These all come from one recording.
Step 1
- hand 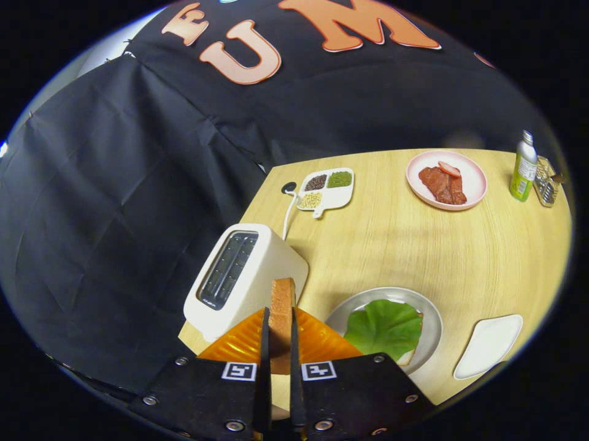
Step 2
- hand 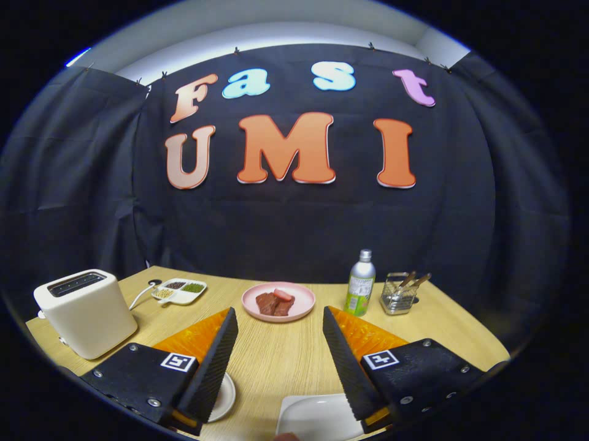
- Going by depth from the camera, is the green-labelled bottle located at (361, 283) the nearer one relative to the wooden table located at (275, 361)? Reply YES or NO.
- NO.
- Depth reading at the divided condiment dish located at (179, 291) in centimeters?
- Close to 51.3 cm.
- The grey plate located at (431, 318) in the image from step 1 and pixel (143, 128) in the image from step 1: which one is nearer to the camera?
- The grey plate located at (431, 318) in the image from step 1 sits closer.
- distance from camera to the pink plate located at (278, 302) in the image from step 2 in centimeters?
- It's about 48.3 cm away.
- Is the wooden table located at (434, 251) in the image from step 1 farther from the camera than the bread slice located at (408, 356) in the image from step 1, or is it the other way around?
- The wooden table is further.
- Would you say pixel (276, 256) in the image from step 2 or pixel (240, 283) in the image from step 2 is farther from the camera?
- Pixel (276, 256) in the image from step 2 is the farther one.
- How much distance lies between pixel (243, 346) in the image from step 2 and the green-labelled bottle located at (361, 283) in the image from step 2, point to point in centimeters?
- Straight line: 29.5 cm.
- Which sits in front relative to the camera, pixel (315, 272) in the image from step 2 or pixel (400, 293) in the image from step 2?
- Pretty sure it's pixel (400, 293) in the image from step 2.
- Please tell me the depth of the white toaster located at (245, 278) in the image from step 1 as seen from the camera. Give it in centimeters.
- Roughly 25.6 cm.
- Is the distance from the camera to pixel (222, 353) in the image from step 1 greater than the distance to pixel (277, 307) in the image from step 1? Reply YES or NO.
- NO.
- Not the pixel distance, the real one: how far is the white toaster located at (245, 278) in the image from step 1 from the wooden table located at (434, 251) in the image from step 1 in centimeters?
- That's roughly 32.9 cm.
